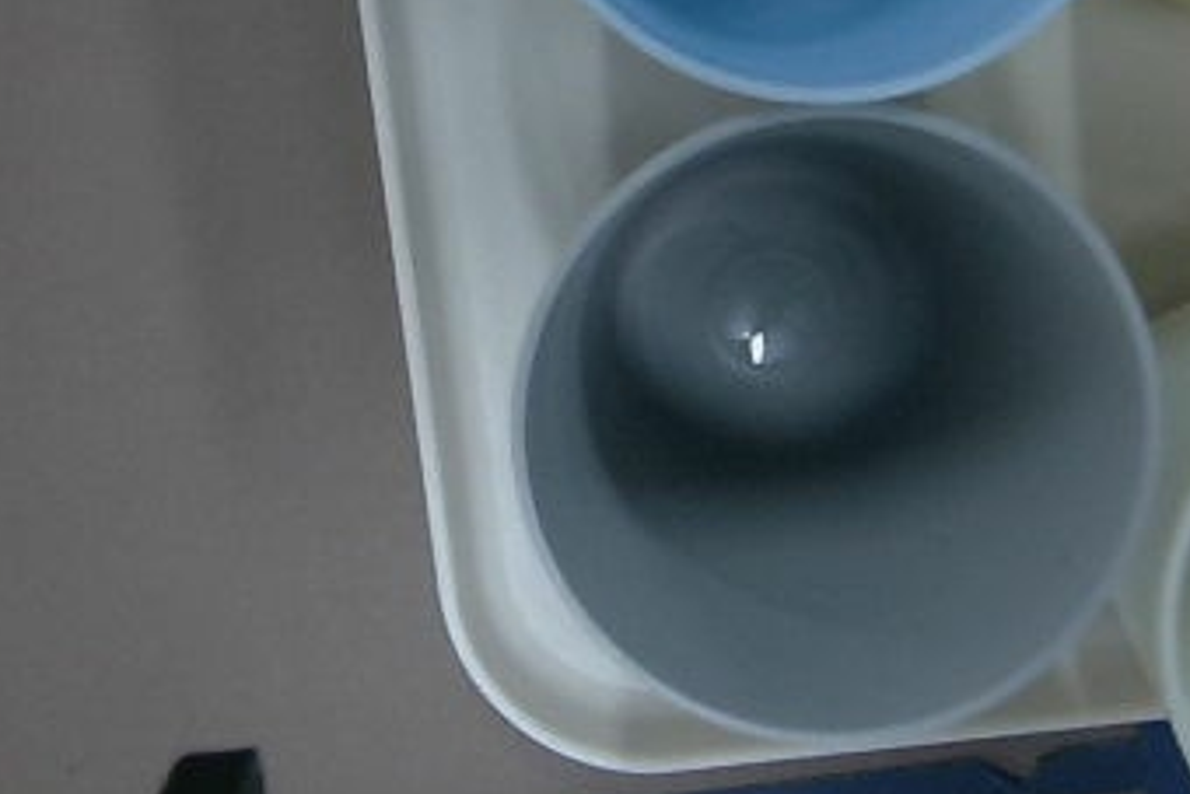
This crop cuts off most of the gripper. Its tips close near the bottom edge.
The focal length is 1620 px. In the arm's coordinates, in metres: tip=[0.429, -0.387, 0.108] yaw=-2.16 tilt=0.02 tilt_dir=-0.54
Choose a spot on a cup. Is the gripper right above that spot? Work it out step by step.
Cup: at (841, 424)
Spot straight below the gripper: (723, 616)
Offset right in the picture ≈ 0.021 m
Offset up in the picture ≈ 0.013 m
Picture right, in the arm's axes = (cos(yaw), sin(yaw)) = (cos(-2.16), sin(-2.16)) = (-0.556, -0.831)
Picture up, in the arm's axes = (-sin(yaw), cos(yaw)) = (0.831, -0.556)
Move = offset right × picture right + offset up × picture up = 0.021 × (-0.556, -0.831) + 0.013 × (0.831, -0.556) = (-0.001, -0.025) m
Goal = tip + move = (0.429, -0.387) + (-0.001, -0.025) = (0.428, -0.412) m
Length of the move = √((-0.001)² + (-0.025)²) = 0.025 m
Lined up (within 0.02 m)? 0.025 ≥ 0.02, so no
